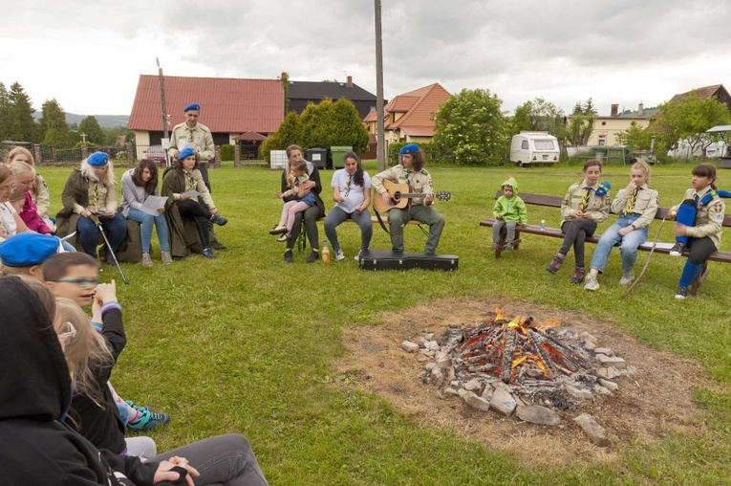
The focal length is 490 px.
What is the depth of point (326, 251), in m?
6.945
